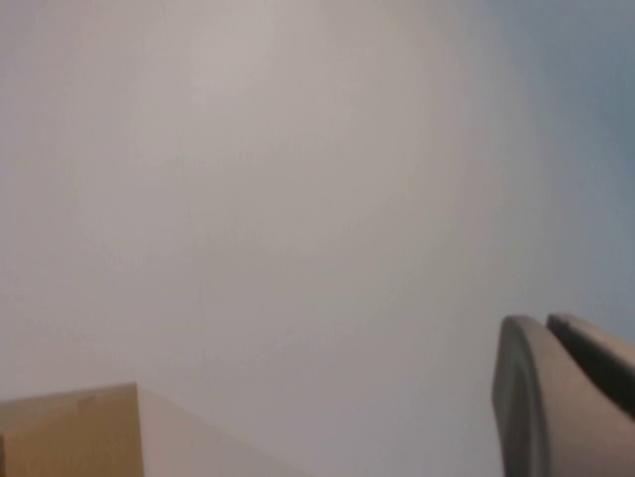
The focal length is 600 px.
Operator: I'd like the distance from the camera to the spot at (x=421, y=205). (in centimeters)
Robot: Around 74.1 cm.
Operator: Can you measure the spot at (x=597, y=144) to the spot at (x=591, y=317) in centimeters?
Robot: Estimated: 22.2 cm.
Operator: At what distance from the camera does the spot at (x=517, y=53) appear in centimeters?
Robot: Roughly 76.7 cm.
